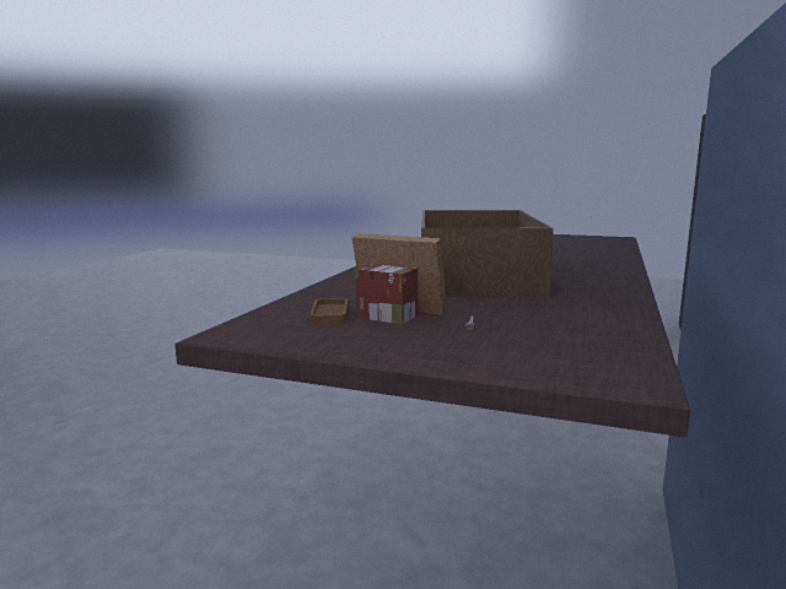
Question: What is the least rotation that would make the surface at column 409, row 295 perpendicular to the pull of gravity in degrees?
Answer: 90 deg

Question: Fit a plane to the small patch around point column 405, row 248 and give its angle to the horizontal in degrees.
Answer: 77 deg

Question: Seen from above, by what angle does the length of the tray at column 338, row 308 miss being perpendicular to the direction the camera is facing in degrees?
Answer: 88 deg

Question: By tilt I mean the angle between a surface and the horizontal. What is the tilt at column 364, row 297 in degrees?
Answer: 90 deg

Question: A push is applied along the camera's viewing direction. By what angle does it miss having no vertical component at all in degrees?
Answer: 13 deg

